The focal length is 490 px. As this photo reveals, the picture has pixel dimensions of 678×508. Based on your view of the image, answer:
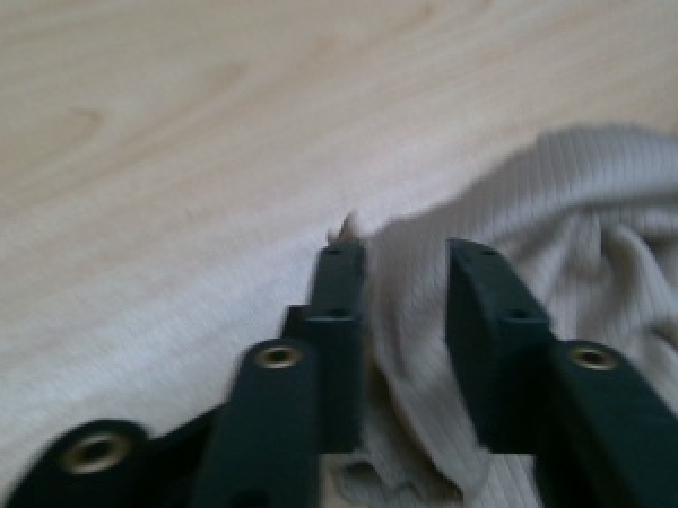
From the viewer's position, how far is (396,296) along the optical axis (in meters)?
0.117

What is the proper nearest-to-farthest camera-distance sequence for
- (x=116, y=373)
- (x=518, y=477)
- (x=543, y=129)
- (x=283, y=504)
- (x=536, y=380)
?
(x=283, y=504) < (x=536, y=380) < (x=518, y=477) < (x=116, y=373) < (x=543, y=129)

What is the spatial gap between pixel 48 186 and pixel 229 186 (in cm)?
5.0

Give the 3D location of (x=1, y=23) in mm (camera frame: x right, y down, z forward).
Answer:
(-113, -77, 167)

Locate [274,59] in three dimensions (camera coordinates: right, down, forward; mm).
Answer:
(-23, -69, 174)

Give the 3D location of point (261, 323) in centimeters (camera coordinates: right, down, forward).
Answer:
(-2.0, 1.8, 12.8)

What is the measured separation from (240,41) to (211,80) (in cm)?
2.2

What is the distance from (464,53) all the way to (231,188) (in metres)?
0.108

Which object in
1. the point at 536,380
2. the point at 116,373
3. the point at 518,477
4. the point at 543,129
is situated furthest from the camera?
the point at 543,129

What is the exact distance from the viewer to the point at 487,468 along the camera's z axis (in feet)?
0.317

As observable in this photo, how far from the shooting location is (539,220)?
0.140 metres

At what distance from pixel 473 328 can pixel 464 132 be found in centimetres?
10.4

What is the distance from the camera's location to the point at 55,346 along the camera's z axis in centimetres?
12.0

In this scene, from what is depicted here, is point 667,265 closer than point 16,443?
No

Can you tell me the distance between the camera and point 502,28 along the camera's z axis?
0.199m

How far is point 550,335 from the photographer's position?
0.073 metres

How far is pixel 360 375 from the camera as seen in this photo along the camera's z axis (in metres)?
0.079

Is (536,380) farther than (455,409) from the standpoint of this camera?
No

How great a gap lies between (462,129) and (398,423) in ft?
0.357

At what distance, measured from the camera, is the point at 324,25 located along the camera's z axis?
18.6 centimetres

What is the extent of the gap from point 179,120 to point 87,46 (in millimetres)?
45

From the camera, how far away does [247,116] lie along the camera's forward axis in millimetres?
161

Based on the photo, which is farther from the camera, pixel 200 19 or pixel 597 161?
pixel 200 19
